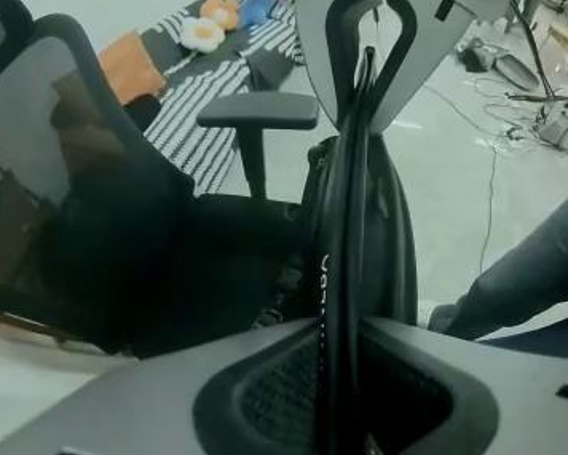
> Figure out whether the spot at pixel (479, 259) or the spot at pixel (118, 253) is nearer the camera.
the spot at pixel (118, 253)
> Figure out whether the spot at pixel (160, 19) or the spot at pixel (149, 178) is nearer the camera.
the spot at pixel (149, 178)
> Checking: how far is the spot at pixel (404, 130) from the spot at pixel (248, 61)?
~1.07 m
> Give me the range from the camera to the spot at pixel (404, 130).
~1.31 m
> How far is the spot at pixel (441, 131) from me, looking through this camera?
~1.25 m
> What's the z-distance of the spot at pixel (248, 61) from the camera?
~1.28 m
